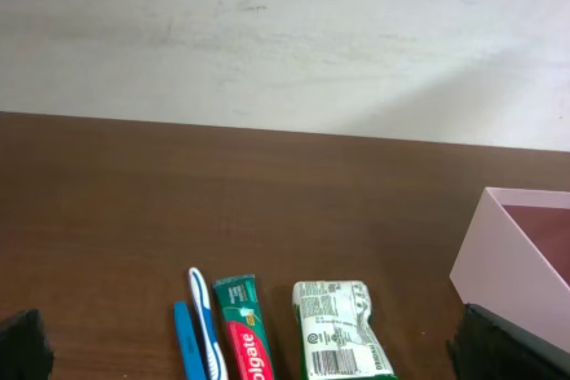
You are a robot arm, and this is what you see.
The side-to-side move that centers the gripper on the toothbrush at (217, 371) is 0.02 m left.
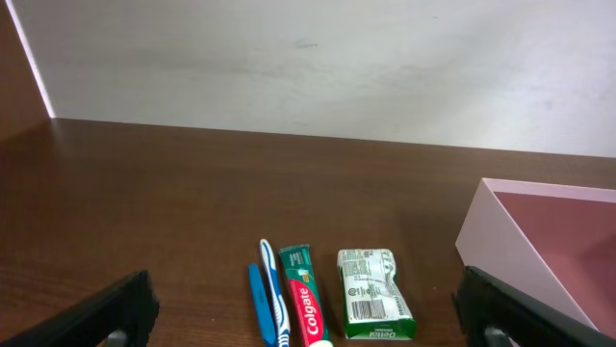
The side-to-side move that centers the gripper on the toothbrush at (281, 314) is 0.02 m left.
